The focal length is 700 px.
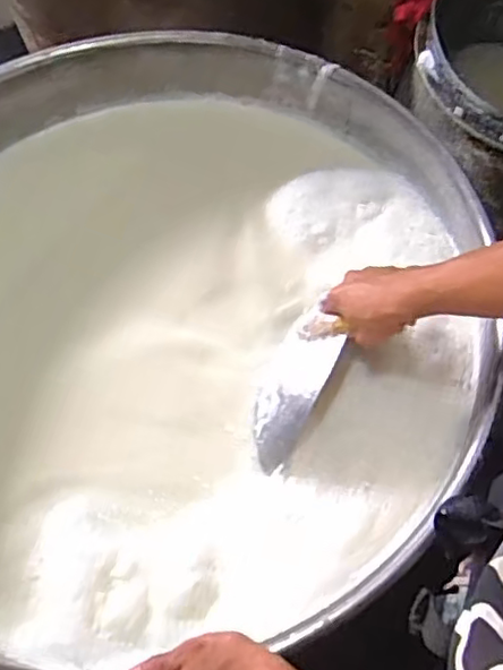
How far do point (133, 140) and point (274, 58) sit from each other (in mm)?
241

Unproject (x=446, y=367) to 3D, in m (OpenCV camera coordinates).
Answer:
(0.228, 0.037, 0.805)

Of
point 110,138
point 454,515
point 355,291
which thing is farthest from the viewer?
point 110,138

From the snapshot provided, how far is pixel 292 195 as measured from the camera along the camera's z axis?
0.925 m

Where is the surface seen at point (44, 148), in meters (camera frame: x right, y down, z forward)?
(-0.292, -0.266, 1.007)

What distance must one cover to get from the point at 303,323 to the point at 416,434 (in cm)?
17.7

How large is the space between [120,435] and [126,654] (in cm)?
22.6

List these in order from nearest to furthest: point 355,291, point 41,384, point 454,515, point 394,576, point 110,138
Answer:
point 454,515, point 394,576, point 355,291, point 41,384, point 110,138

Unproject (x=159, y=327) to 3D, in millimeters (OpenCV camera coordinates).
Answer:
(-113, -11, 886)

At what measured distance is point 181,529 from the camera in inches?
30.34

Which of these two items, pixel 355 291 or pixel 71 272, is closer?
pixel 355 291

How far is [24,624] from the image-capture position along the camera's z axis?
0.746m

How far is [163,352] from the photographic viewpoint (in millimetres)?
866

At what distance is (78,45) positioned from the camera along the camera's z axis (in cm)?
93.0

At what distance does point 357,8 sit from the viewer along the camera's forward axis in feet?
3.532

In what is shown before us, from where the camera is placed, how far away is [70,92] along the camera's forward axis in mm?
988

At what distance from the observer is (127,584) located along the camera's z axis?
2.440 ft

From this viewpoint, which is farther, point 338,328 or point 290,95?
point 290,95

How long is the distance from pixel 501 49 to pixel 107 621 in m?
1.108

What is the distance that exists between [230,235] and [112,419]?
288mm

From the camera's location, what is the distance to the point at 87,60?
95.3cm

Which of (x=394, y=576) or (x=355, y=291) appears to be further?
(x=355, y=291)

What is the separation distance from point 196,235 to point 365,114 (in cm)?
28.5
